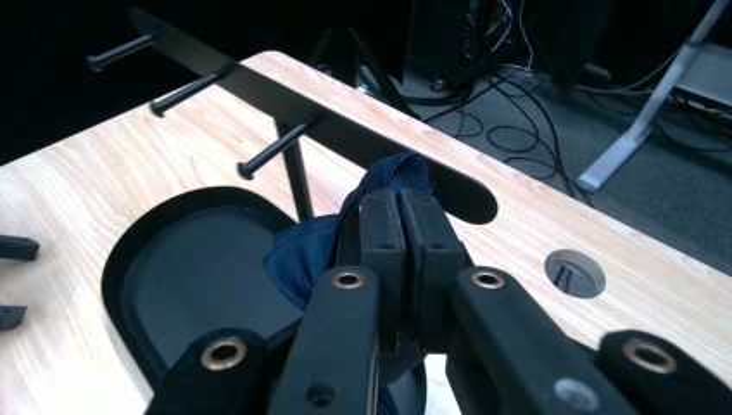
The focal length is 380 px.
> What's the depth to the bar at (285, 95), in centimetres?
17.5 cm
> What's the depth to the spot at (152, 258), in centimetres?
34.3 cm
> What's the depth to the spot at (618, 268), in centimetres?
32.5 cm
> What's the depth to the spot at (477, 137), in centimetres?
146.3 cm
